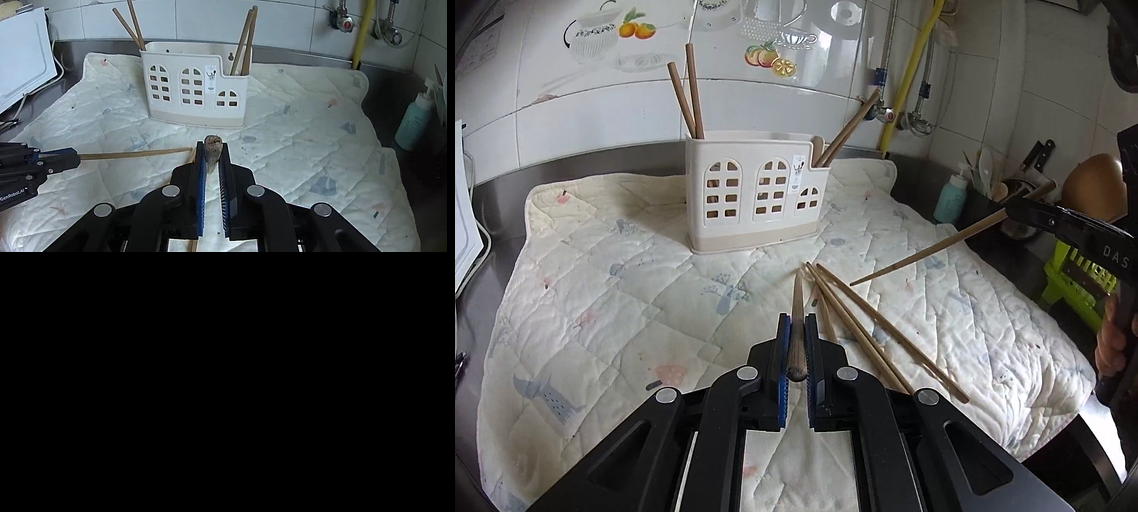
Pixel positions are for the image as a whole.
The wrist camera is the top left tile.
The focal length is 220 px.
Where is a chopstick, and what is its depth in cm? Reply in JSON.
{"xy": [212, 148], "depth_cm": 11.8}
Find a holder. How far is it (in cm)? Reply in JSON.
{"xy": [195, 87], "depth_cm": 37.6}
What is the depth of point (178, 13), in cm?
51.4
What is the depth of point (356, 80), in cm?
43.4
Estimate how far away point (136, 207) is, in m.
0.069
